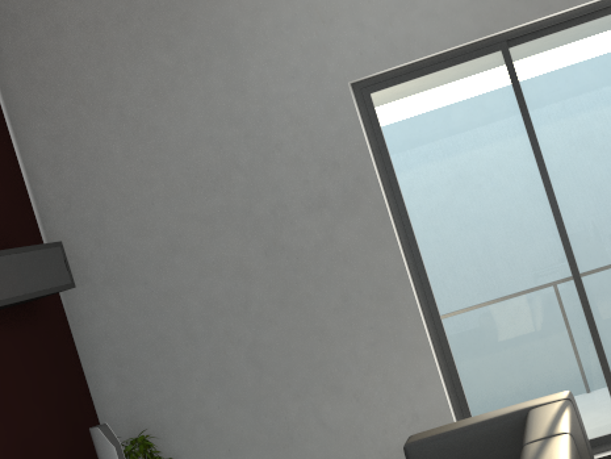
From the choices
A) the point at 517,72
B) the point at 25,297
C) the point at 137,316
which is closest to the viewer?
the point at 25,297

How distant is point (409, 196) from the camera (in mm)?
7405

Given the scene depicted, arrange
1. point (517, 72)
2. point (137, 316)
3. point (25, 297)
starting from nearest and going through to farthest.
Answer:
point (25, 297), point (517, 72), point (137, 316)

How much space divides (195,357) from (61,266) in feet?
3.46

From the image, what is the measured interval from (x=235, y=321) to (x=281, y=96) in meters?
1.47

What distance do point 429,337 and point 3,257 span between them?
260cm

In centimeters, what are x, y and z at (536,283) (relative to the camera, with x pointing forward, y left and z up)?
(725, -146, -34)

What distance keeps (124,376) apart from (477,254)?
245cm

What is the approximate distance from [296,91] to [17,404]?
251cm

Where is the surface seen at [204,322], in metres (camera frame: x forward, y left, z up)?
(7.64, 0.65, -0.60)

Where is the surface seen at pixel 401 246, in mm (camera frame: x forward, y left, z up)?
(7408, -612, -109)

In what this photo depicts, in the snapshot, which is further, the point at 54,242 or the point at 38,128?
the point at 38,128

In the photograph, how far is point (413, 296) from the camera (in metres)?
7.33

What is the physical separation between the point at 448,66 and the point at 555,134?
80 centimetres

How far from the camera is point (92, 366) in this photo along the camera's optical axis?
783cm

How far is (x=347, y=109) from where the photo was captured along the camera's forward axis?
24.1ft

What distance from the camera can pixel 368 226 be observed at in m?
7.37

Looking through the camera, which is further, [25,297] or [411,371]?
[411,371]

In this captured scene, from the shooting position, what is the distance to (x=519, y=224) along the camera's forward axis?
7259 mm

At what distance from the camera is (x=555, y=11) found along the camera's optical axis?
23.1ft

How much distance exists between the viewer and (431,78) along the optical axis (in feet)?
24.1

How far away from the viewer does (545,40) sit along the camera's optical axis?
7.18 m
